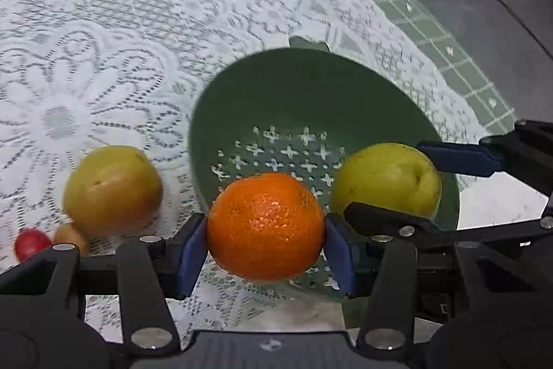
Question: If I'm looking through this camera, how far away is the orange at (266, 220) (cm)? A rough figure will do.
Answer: 13 cm.

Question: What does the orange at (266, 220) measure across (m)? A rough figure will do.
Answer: 0.04 m.

